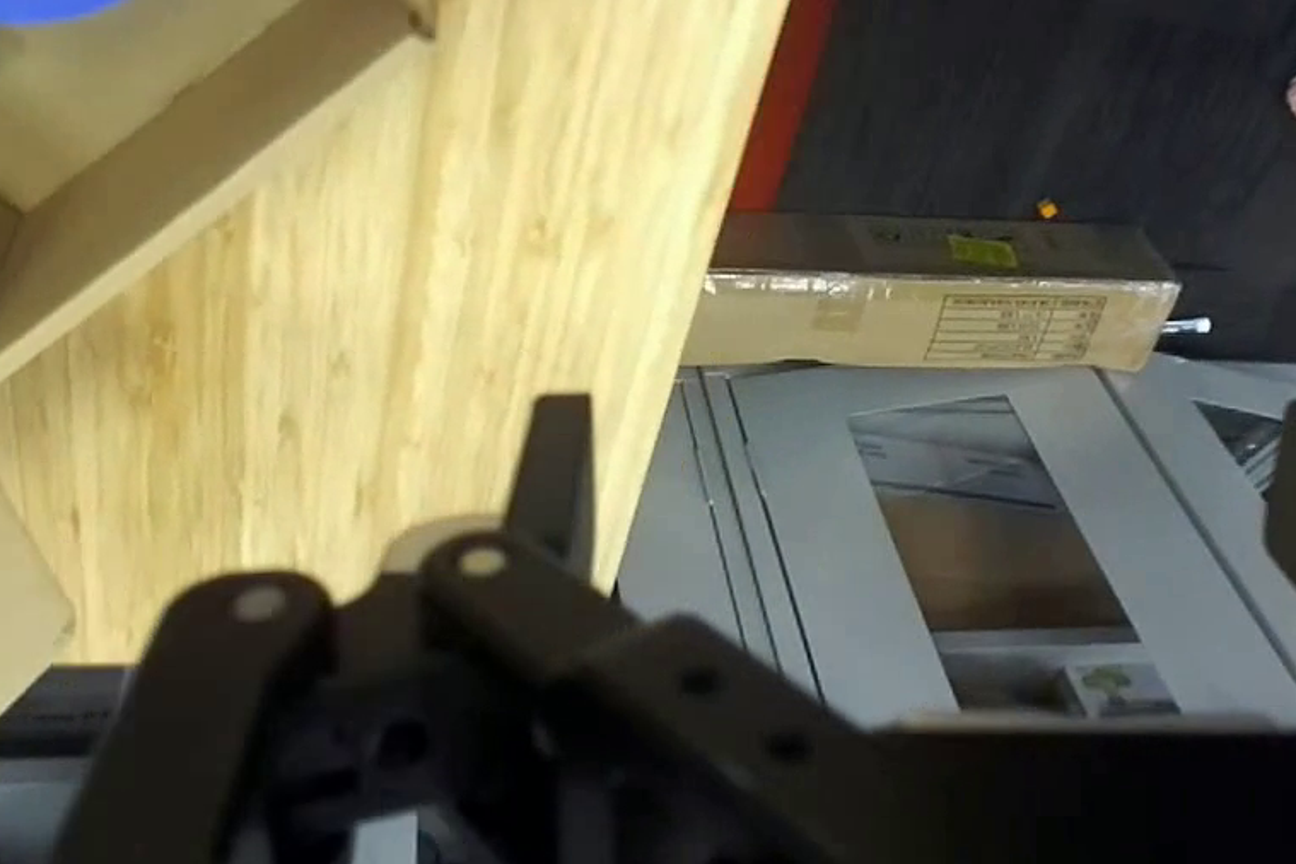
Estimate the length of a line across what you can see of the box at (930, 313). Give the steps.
Actual span ≈ 17.2 cm
Edge pixels: (930, 365), (931, 220)
Apparent span = sqrt((931 - 930)^2 + (365 - 220)^2) = 145 px
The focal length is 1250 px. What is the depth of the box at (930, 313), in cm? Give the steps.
Distance = focal length * actual span / apparent span = 1250 * 17.2 / 145 = 148.3 cm
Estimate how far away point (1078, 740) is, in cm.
9.5
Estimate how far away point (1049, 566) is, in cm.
132.1
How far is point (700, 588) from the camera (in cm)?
124.9
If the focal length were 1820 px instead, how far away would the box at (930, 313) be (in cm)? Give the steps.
Distance = focal length * actual span / apparent span = 1820 * 17.2 / 145 = 215.9 cm
